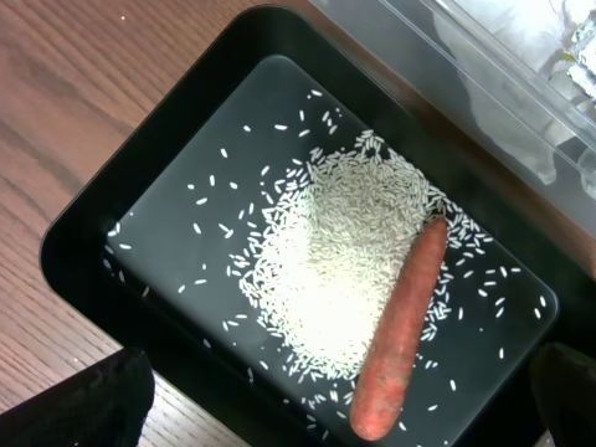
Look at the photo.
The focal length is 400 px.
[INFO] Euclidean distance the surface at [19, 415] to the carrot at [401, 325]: 18.6cm
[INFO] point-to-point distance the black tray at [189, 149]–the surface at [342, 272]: 11.7cm
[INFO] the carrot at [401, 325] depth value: 22.1cm
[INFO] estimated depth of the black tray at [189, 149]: 24.7cm
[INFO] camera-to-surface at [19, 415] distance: 6.7cm
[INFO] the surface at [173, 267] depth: 24.9cm
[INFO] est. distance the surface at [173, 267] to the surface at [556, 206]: 24.2cm
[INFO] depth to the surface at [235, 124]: 24.6cm
